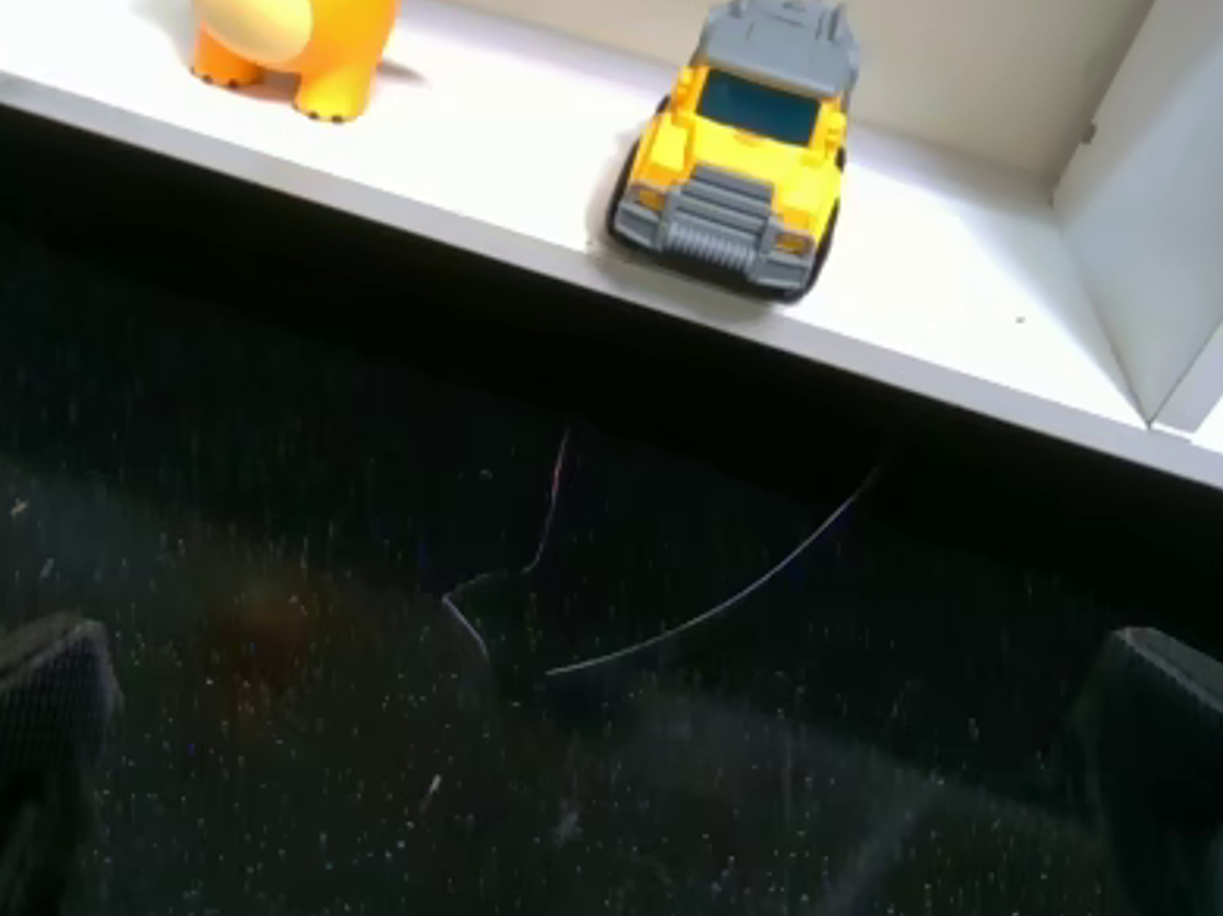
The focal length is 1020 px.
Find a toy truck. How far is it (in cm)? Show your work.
Position in the image: (722, 208)
Edge pixels: (664, 105), (845, 165)
Size in the image = √((845 - 664)² + (165 - 105)²) = 191 px
True size ≈ 5.2 cm
Distance = focal length × true size / size in the image = 1020 × 5.2 / 191 = 27.8 cm
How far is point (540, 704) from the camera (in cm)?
28.0
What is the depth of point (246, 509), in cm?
31.8
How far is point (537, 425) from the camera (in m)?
0.38
